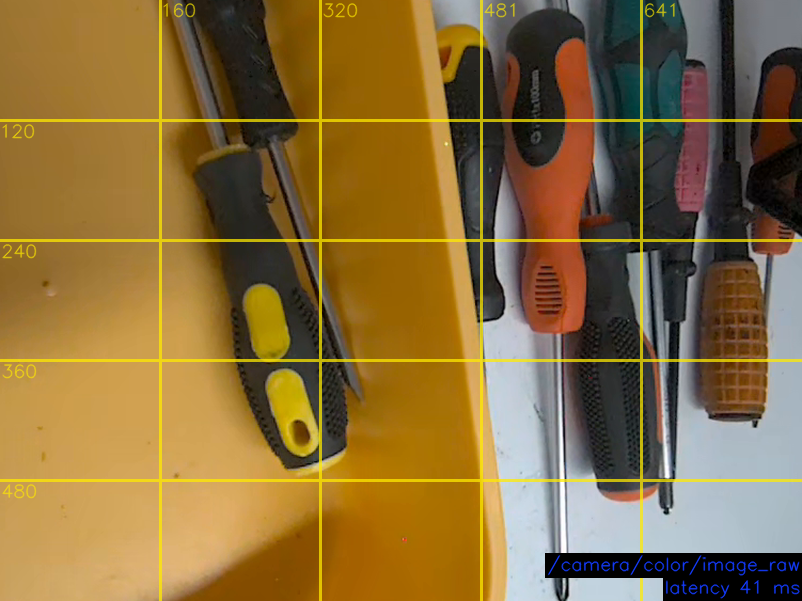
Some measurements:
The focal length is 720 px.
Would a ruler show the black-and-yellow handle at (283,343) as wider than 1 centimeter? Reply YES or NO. YES
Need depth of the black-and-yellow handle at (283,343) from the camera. 18.7 centimeters
